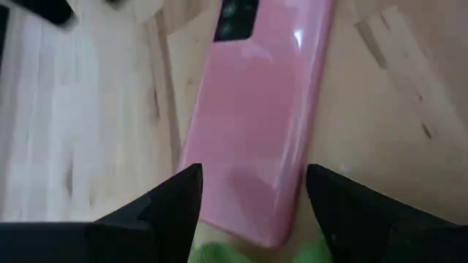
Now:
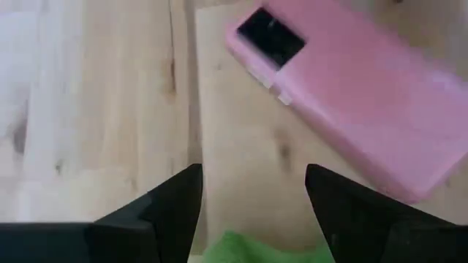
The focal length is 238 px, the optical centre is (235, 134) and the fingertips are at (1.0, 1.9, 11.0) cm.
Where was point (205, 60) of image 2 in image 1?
[178, 78]
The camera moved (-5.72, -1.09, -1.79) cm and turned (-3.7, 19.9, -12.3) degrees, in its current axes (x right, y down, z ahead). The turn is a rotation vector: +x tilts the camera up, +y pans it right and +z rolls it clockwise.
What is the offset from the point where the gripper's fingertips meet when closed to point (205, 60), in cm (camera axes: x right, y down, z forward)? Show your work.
Match in image 1: (178, 78)
Lens distortion: small
Without the rotation = (178, 78) rotated by (3.7, -19.9, 12.3) degrees = (95, 29)
Shift in x = 95 - 205 = -110 px
Pixels from centre = 95 - 235 = -140 px
Depth = (focal length * move right - pixels from centre * move ahead) / shift = (238 * (-5.72) - (-140) * (-1.79)) / (-110) = (-1361.36 - 250.6) / (-110) = -1611.96 / (-110) = 14.7 cm
Right of the camera = (x - centre x) * depth / focal length = (205 - 235) * 14.7 / 238 = -1.9 cm
Down from the camera = (y - centre y) * depth / focal length = (60 - 134) * 14.7 / 238 = -4.6 cm
Offset = (right, down, depth) - fingertips = (-1.9, -4.6, 14.7) - (1.0, 1.9, 11.0) = (-2.9, -6.5, 3.7) cm
Is that point where the fingertips would close? no
